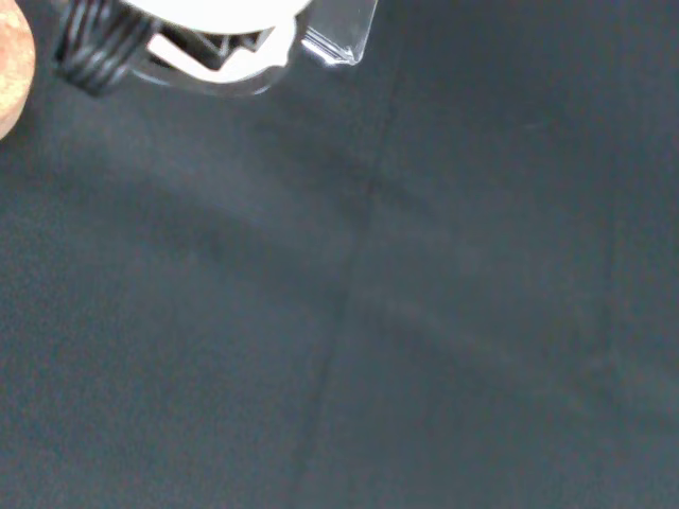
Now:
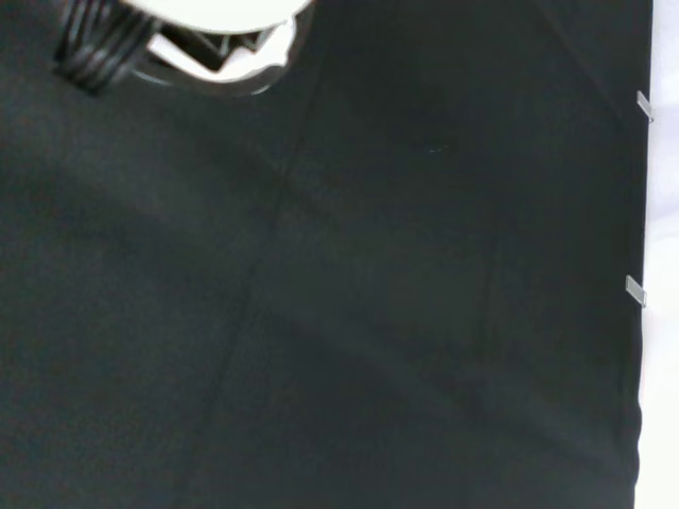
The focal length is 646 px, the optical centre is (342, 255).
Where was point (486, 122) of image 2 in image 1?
[589, 92]
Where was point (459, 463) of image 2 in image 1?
[592, 463]
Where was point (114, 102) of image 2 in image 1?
[196, 109]
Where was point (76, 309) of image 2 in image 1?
[175, 315]
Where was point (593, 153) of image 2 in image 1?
out of view
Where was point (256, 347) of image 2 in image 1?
[357, 345]
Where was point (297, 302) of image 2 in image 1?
[396, 297]
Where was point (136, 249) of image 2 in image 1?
[228, 253]
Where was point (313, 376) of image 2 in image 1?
[420, 374]
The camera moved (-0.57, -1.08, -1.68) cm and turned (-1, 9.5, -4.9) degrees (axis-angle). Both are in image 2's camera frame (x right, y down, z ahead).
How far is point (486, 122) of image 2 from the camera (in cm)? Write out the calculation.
In image 1: (589, 92)
Lens distortion: small
Corrected for the turn = (589, 92) rotated by (1, -9.5, 4.9) degrees = (486, 105)
Parallax in y = 105 - 122 = -17 px
Pixels from centre = 105 - 255 = -150 px
Depth = (focal length × move down - pixels from centre × move ahead) / parallax = (646 × (-1.08) - (-150) × (-1.68)) / (-17) = (-697.68 - 252) / (-17) = -949.68 / (-17) = 55.9 cm
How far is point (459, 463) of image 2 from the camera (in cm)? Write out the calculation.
In image 1: (592, 463)
Lens distortion: small
Corrected for the turn = (592, 463) rotated by (1, -9.5, 4.9) degrees = (457, 457)
Parallax in y = 457 - 463 = -6 px, too small to triangulate
Depth ≈ 47.7 cm
